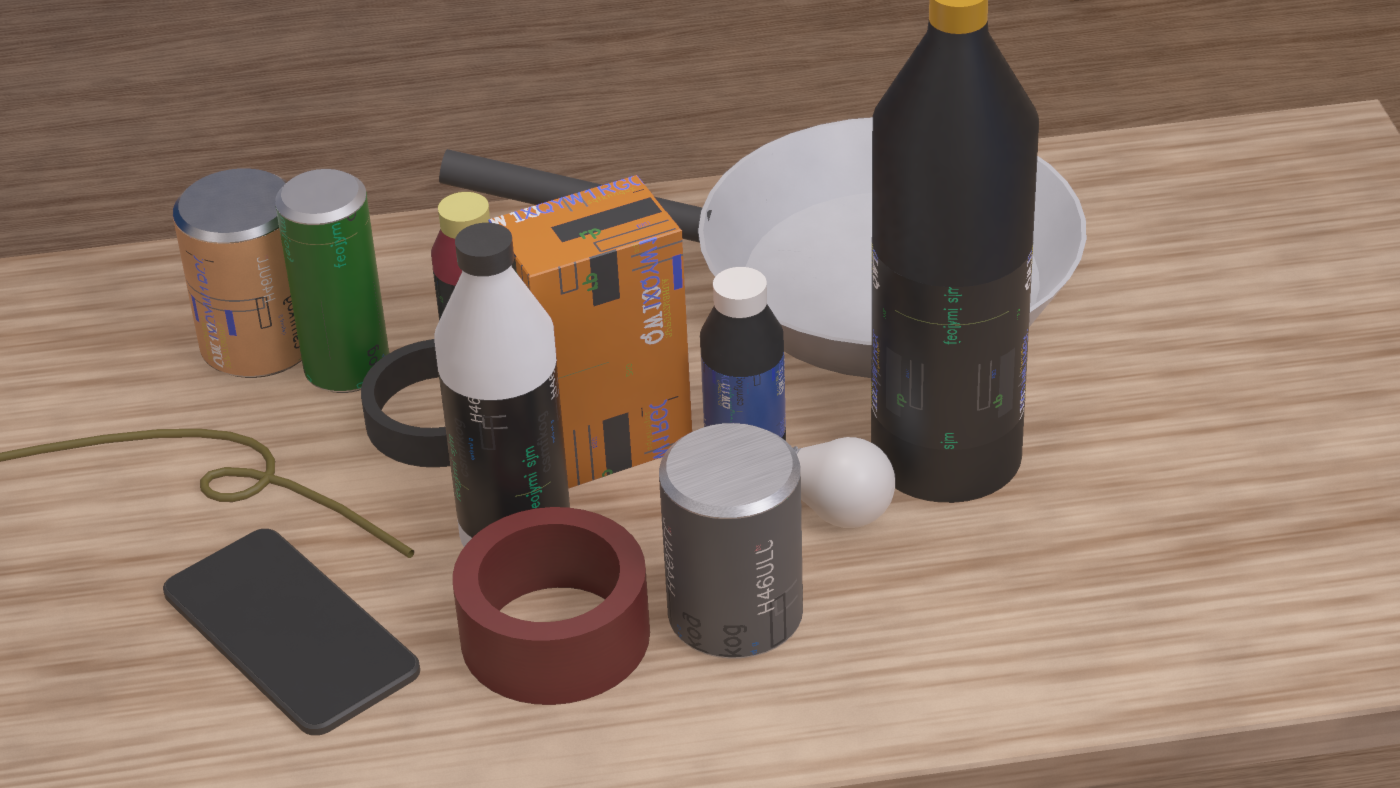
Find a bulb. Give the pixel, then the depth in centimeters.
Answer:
(846,481), 148.8 centimeters

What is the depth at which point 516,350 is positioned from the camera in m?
1.417

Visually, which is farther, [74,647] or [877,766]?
[74,647]

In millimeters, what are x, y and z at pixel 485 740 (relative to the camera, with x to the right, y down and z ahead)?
(-112, 181, 1406)

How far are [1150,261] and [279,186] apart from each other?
1.794 ft

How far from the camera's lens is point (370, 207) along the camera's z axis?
2.861 metres

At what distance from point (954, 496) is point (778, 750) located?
215 mm

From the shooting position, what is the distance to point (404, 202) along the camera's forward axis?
286.6cm

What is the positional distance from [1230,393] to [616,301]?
0.382 m

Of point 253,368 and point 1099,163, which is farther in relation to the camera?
point 1099,163

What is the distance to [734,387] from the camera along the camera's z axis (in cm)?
152.2

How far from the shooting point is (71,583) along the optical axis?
151.1cm

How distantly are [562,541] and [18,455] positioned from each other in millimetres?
354

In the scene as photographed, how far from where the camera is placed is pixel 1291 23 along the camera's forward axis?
120.94 inches

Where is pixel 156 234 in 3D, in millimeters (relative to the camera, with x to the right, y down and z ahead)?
(-574, -168, 2838)

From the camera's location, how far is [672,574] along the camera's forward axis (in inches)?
56.15

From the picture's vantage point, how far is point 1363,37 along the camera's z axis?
3.044m
